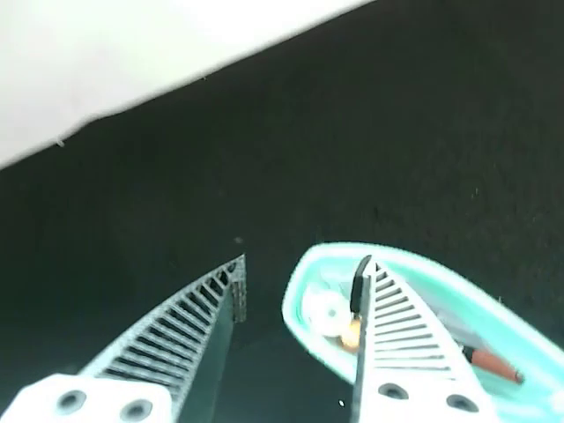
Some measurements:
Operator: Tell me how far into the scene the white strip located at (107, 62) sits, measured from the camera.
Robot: 42.8 cm
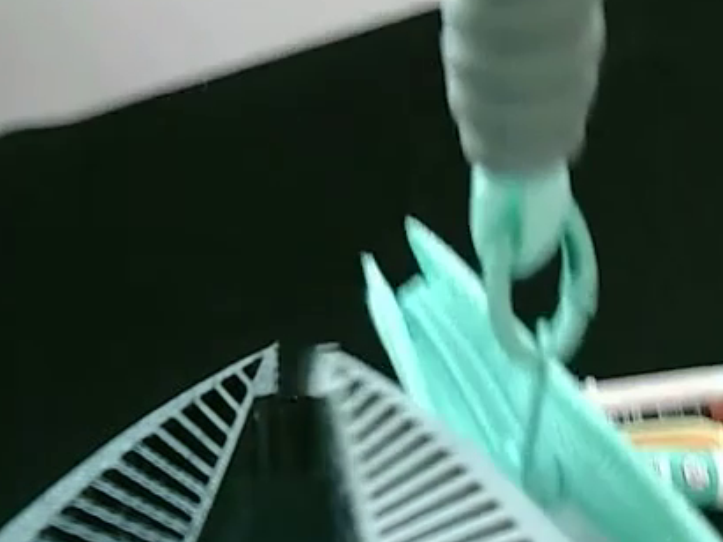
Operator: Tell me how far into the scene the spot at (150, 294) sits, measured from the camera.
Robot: 41.0 cm
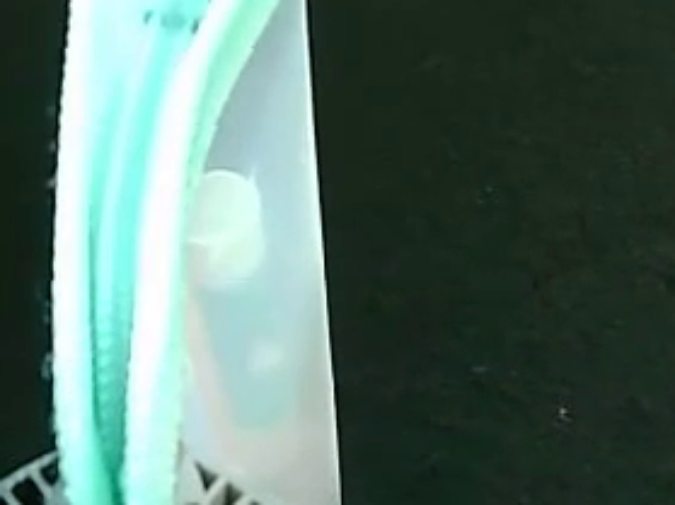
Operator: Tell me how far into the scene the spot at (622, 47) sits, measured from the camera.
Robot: 44.0 cm
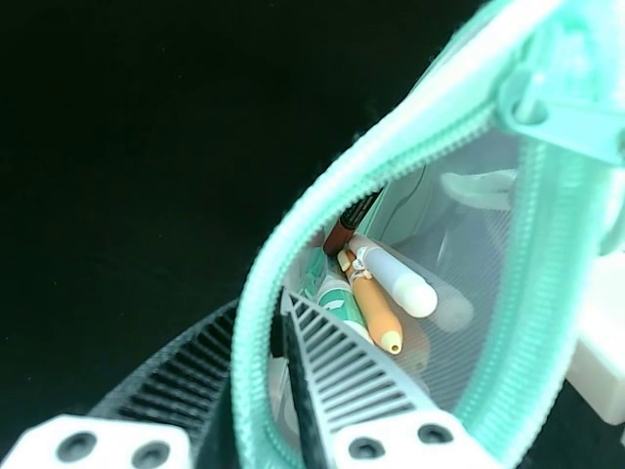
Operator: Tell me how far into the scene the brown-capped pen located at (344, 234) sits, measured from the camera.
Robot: 23.9 cm
